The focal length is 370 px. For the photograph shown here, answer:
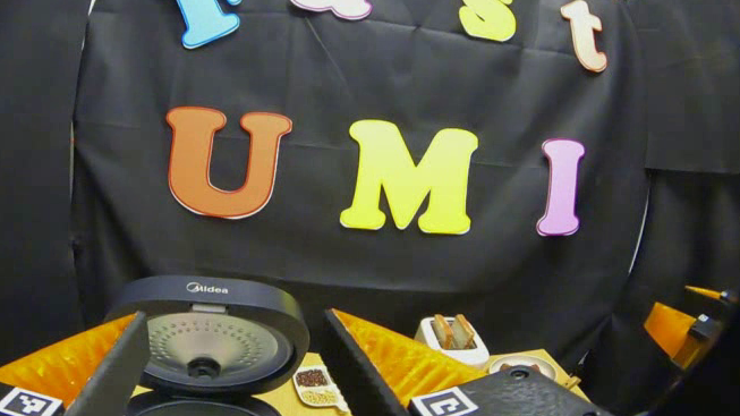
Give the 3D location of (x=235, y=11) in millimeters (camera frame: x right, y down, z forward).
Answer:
(-308, -562, 738)

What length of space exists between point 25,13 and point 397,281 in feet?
3.825

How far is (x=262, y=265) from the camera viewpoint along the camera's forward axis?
2.703ft

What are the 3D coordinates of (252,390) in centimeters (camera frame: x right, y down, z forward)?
(-11.8, 25.5, 37.1)

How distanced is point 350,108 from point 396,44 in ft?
0.726

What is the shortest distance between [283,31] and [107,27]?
1.616 ft

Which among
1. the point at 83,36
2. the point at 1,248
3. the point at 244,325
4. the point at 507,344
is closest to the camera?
the point at 244,325

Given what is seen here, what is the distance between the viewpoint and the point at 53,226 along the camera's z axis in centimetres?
64.5

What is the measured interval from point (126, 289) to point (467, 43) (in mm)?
930

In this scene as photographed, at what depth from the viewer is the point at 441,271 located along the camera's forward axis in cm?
89.0

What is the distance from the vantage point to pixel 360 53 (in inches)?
31.82

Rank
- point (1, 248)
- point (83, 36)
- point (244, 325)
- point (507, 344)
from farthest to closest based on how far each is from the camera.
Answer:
point (507, 344) → point (83, 36) → point (1, 248) → point (244, 325)

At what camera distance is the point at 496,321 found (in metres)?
0.912

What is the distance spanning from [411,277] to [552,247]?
1.329ft

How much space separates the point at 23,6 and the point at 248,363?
94.2cm

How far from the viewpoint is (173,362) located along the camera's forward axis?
335mm

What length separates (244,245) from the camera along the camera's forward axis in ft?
2.680

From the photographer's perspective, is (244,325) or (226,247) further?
(226,247)

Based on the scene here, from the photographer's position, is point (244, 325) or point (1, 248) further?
point (1, 248)

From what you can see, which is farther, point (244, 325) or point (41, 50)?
point (41, 50)

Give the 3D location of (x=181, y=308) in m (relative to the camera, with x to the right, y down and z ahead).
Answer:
(-0.150, 0.102, 0.264)

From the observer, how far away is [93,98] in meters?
0.673

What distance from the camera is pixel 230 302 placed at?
10.93 inches
